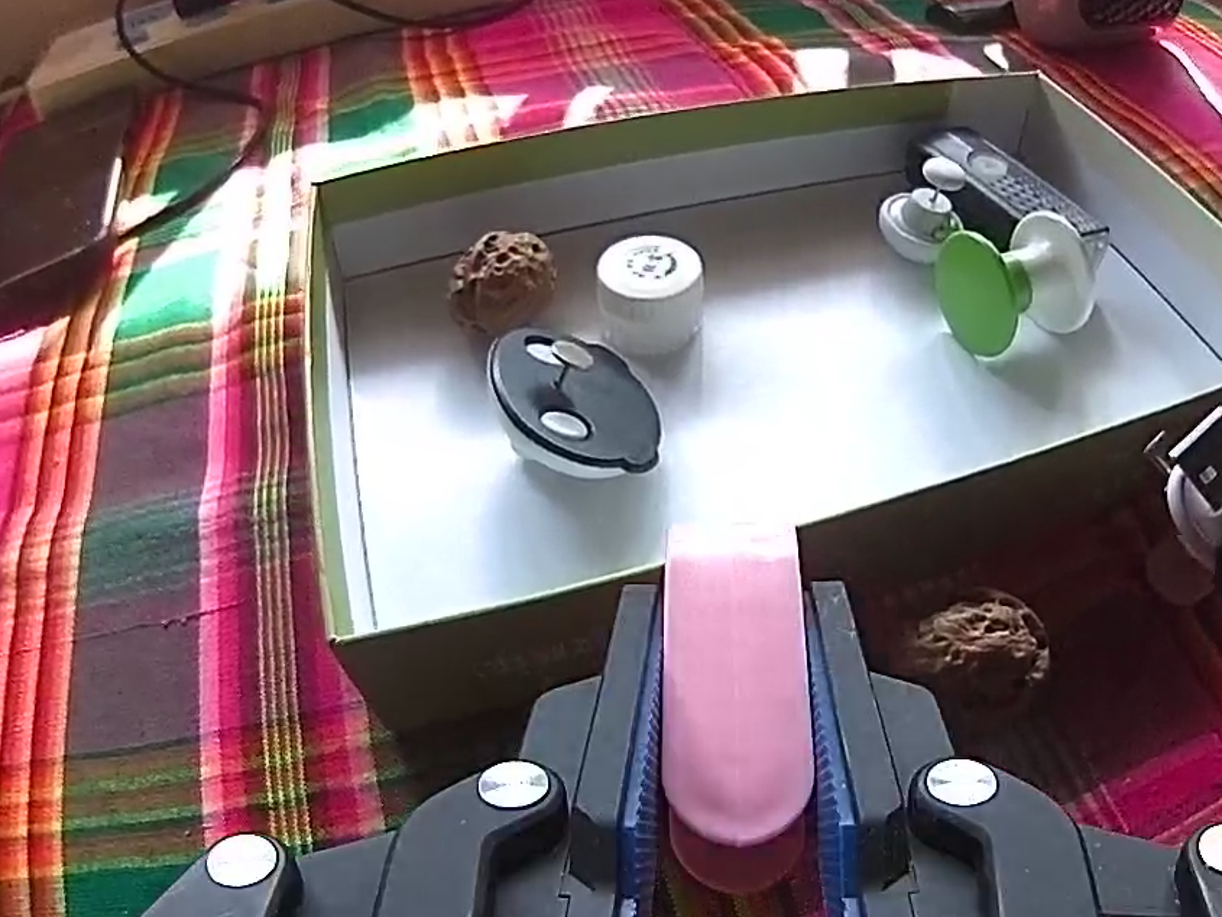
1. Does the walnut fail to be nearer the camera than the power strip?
no
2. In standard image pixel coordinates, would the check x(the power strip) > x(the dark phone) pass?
yes
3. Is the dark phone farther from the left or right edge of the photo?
right
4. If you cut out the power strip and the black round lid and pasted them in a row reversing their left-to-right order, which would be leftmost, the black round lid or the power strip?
the black round lid
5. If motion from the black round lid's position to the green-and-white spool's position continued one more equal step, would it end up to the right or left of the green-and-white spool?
right
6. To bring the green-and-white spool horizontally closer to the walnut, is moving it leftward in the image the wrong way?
no
